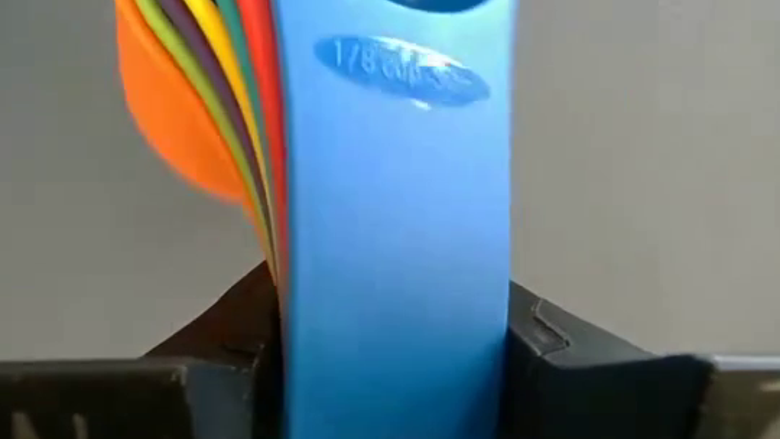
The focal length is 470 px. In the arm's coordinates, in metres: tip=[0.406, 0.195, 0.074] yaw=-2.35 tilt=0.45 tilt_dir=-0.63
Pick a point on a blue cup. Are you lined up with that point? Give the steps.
Blue cup: at (396, 145)
Where the gripper would land: (377, 269)
Offset right in the picture ≈ 0.002 m
Offset up in the picture ≈ 0.020 m
Picture right, in the arm's axes = (cos(yaw), sin(yaw)) = (cos(-2.35), sin(-2.35)) = (-0.703, -0.711)
Picture up, in the arm's axes = (-sin(yaw), cos(yaw)) = (0.711, -0.703)
Move = offset right * picture right + offset up * picture up = 0.002 * (-0.703, -0.711) + 0.020 * (0.711, -0.703) = (0.013, -0.015) m
Goal = tip + move = (0.406, 0.195) + (0.013, -0.015) = (0.419, 0.180) m
Length of the move = sqrt(0.013^2 + (-0.015)^2) = 0.01985 m
Lined up (within 0.02 m)? 0.01985 < 0.02, so yes
